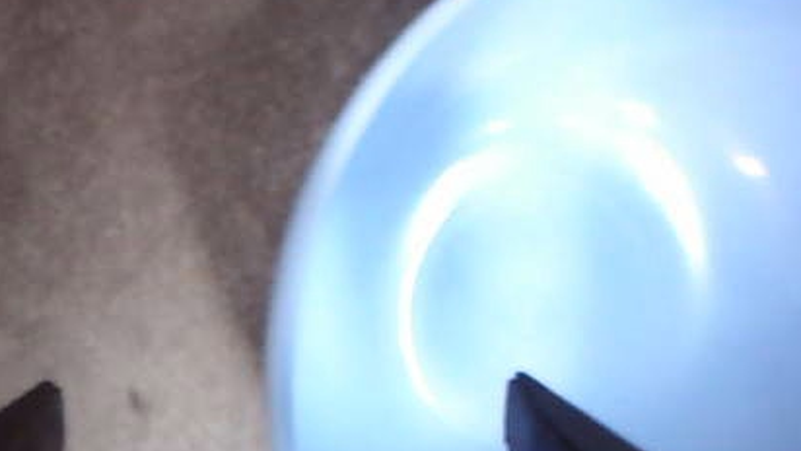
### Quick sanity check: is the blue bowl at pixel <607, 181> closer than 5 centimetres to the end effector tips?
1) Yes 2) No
2)

